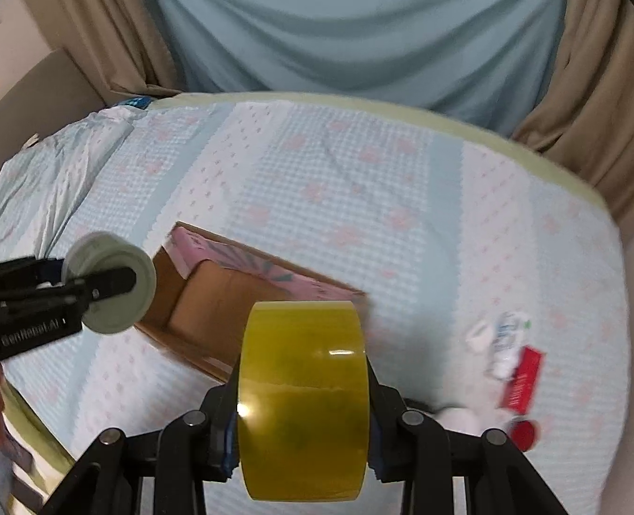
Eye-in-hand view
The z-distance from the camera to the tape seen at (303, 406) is 7.8 cm.
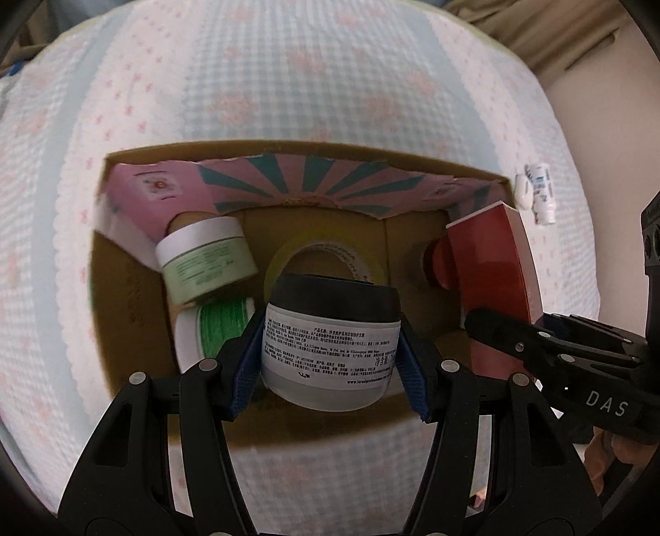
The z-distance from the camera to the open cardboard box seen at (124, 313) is 11.9 cm.
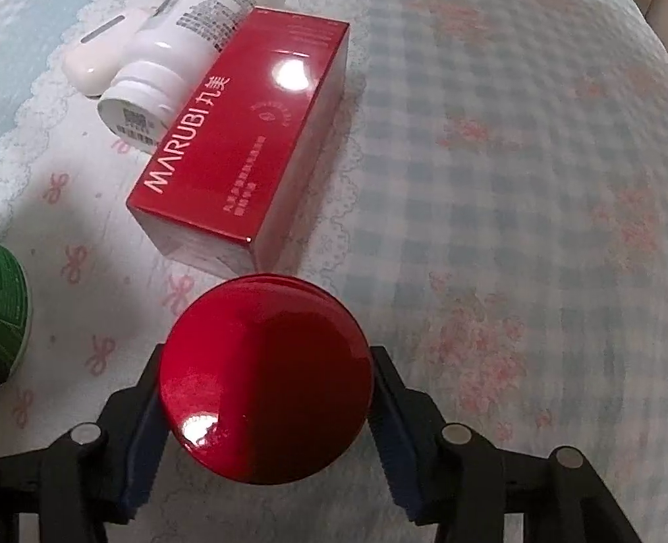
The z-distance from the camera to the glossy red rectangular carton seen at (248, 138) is 11.1 cm.
